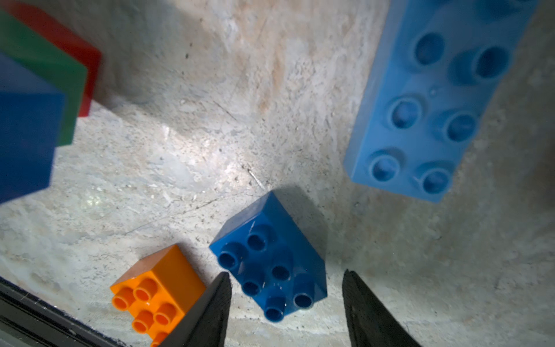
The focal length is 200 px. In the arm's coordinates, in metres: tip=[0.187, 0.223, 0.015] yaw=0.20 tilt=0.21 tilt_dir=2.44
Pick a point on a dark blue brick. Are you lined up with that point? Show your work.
Dark blue brick: pixel (264, 234)
Where the gripper would land: (285, 262)
Offset right in the picture ≈ -0.006 m
Offset up in the picture ≈ 0.032 m
Picture right, in the arm's axes = (cos(yaw), sin(yaw)) = (cos(0.20), sin(0.20)) = (0.980, 0.199)
Picture up, in the arm's axes = (-sin(yaw), cos(yaw)) = (-0.199, 0.980)
Move = offset right * picture right + offset up * picture up = -0.006 * (0.980, 0.199) + 0.032 * (-0.199, 0.980) = (-0.012, 0.030) m
Target = tip + move = (0.187, 0.223) + (-0.012, 0.030) = (0.175, 0.253) m
Distance to move = sqrt((-0.012)^2 + 0.030^2) = 0.032 m
Lined up (within 0.02 m)? 0.032 >= 0.02, so no
